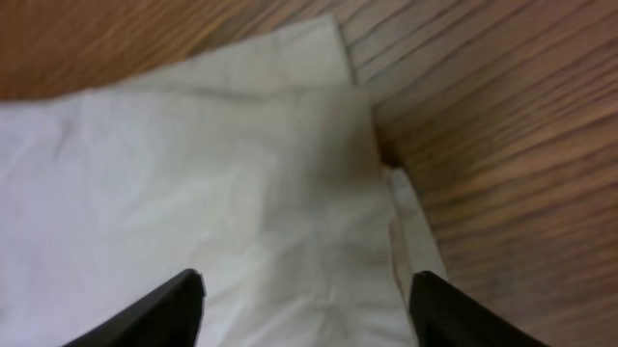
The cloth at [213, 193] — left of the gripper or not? yes
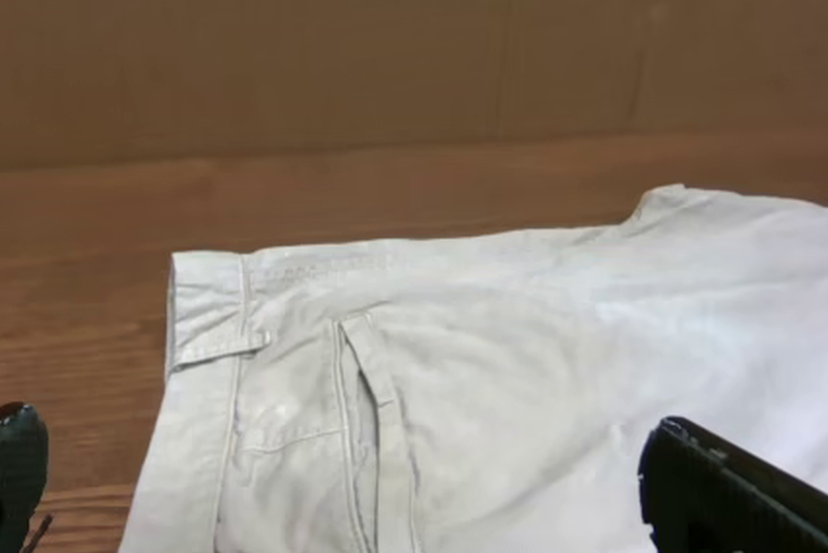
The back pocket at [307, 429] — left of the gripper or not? yes
